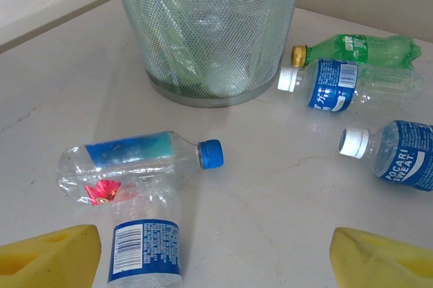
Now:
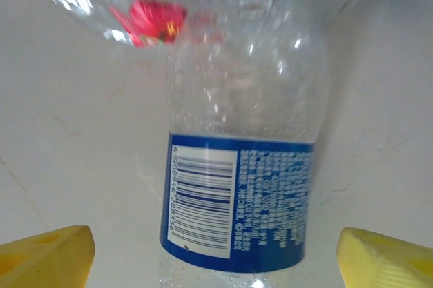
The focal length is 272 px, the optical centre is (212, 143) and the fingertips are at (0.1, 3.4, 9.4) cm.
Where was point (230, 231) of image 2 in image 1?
[141, 256]
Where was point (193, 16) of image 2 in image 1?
[123, 185]
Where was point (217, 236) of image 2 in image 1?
[136, 259]
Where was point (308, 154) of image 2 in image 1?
[172, 226]
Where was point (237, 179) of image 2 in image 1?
[143, 234]
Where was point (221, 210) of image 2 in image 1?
[137, 247]
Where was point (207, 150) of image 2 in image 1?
[130, 226]
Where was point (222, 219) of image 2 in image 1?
[138, 251]
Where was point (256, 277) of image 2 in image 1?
[153, 275]
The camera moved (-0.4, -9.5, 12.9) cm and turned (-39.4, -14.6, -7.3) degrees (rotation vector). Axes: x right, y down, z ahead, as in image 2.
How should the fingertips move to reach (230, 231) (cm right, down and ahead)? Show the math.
Match in image 1: (141, 256)
Lens distortion: small
With the camera's turn undone = (141, 256) rotated by (39.4, 14.6, 7.3) degrees = (214, 55)
Parallax in y = 55 - 231 = -176 px
Pixels from centre = 55 - 143 = -88 px
Depth = (focal length * move down - pixels from centre * move ahead) / parallax = (272 * (-9.5) - (-88) * 12.9) / (-176) = (-2584 - (-1135.2)) / (-176) = -1448.8 / (-176) = 8.2 cm
Right of the camera = (x - centre x) * depth / focal length = (230 - 212) * 8.2 / 272 = 0.5 cm
Down from the camera = (y - centre y) * depth / focal length = (231 - 143) * 8.2 / 272 = 2.7 cm
From the fingertips = (right, down, depth) - fingertips = (0.5, 2.7, 8.2) - (0.1, 3.4, 9.4) = (0.4, -0.7, -1.2) cm
Between the fingers? maybe
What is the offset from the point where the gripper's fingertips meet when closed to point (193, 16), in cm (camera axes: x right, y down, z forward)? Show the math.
Match in image 1: (123, 185)
Lens distortion: small
With the camera's turn undone = (123, 185) rotated by (39.4, 14.6, 7.3) degrees = (198, -25)
Parallax in y = -25 - 16 = -41 px
Pixels from centre = -25 - 143 = -168 px
Depth = (focal length * move down - pixels from centre * move ahead) / parallax = (272 * (-9.5) - (-168) * 12.9) / (-41) = (-2584 - (-2167.2)) / (-41) = -416.8 / (-41) = 10.2 cm
Right of the camera = (x - centre x) * depth / focal length = (193 - 212) * 10.2 / 272 = -0.7 cm
Down from the camera = (y - centre y) * depth / focal length = (16 - 143) * 10.2 / 272 = -4.8 cm
From the fingertips = (right, down, depth) - fingertips = (-0.7, -4.8, 10.2) - (0.1, 3.4, 9.4) = (-0.8, -8.2, 0.8) cm
Between the fingers? no
